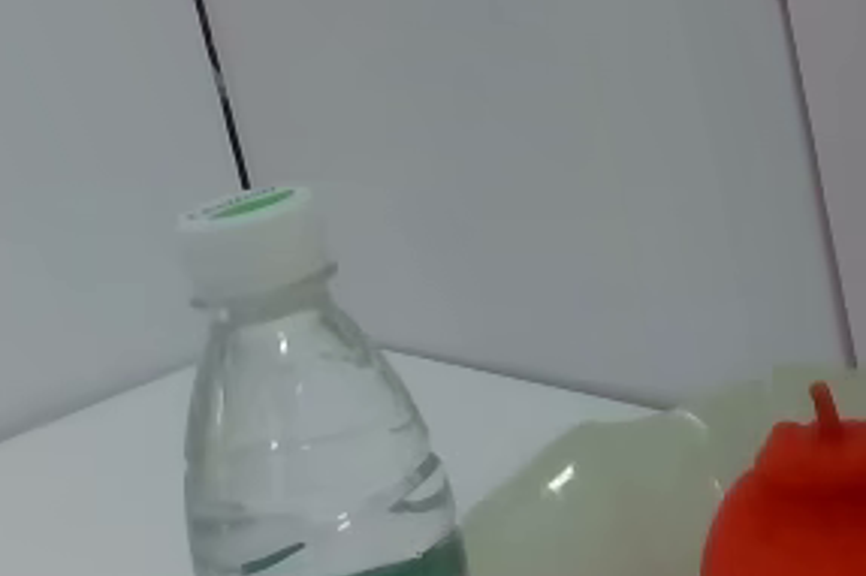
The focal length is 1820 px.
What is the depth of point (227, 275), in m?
0.39
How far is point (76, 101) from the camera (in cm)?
91.1
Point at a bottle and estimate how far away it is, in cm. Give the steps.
Pixel: (330, 559)
Opposite edges: (197, 568), (453, 511)
Apparent span = sqrt((453 - 197)^2 + (568 - 511)^2) = 262 px
Real span ≈ 5.7 cm
Depth = focal length * real span / apparent span = 1820 * 5.7 / 262 = 39.6 cm
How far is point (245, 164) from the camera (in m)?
0.96
